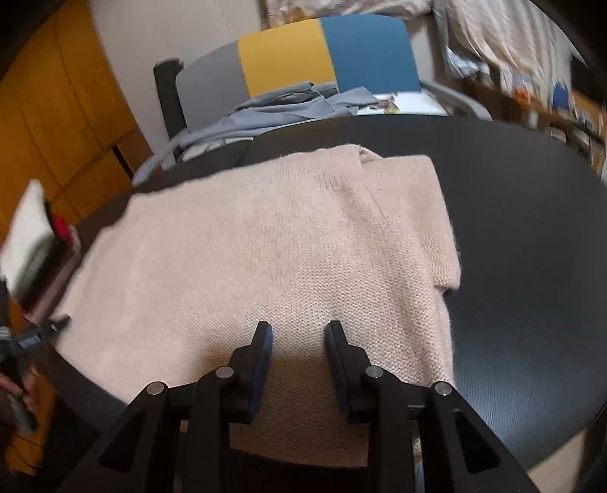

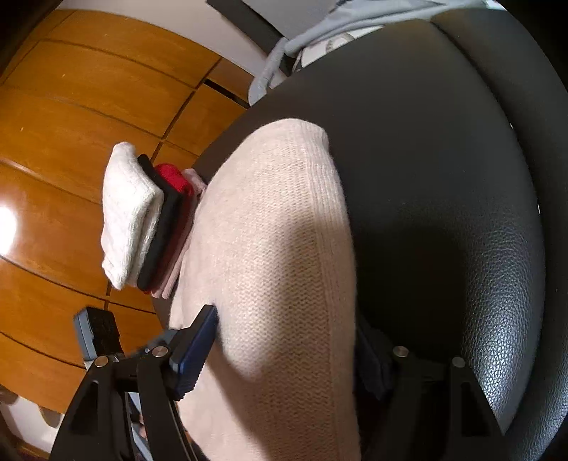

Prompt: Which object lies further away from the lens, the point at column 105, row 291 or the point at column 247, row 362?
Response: the point at column 105, row 291

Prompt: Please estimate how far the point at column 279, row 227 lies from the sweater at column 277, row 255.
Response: approx. 0.014 m

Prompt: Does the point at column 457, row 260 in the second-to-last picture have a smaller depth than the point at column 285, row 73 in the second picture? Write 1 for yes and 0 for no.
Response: 1

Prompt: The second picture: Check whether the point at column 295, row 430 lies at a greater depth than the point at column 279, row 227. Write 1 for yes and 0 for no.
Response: 0

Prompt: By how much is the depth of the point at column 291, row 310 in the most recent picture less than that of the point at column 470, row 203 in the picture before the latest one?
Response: 0.086 m

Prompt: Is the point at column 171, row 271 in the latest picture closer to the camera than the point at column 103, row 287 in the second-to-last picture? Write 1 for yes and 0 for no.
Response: 0

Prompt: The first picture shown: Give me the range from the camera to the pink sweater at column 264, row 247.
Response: approx. 0.154 m

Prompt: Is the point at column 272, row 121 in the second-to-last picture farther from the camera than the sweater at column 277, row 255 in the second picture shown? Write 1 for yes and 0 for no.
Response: 1

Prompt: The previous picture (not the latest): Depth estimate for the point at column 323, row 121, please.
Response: approx. 0.392 m

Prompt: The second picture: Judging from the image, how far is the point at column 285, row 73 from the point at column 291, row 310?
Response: approx. 0.918 m

